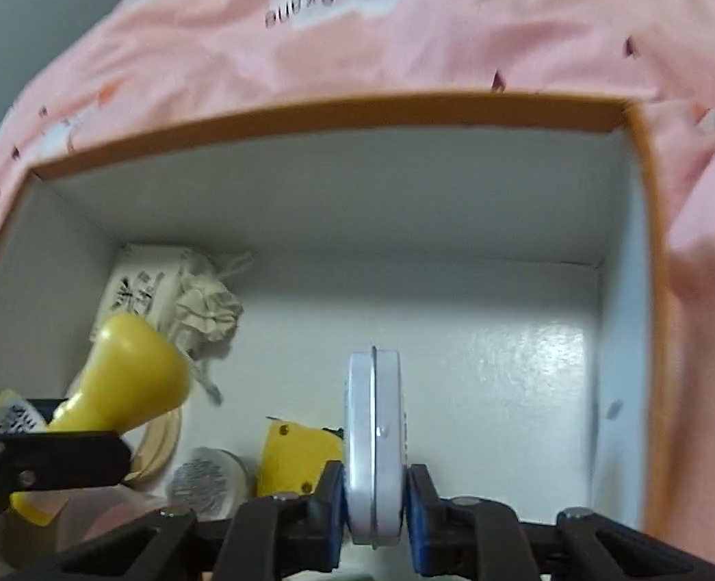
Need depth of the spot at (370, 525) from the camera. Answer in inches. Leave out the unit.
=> 5
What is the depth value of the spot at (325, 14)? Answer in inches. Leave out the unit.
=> 17
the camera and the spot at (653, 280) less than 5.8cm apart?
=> Nope.
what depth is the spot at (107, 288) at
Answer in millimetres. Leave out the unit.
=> 311
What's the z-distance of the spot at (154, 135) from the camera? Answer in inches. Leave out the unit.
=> 8
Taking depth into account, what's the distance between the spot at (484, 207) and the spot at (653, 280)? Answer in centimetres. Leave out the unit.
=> 10
